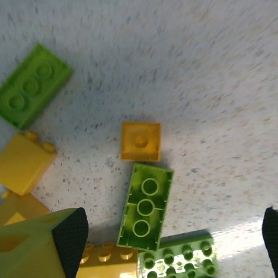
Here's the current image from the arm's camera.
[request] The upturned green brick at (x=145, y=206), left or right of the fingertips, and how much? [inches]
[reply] 0.9 in to the left
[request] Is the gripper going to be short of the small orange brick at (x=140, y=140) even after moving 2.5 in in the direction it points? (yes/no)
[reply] yes
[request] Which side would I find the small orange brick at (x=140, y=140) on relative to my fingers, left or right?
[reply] left
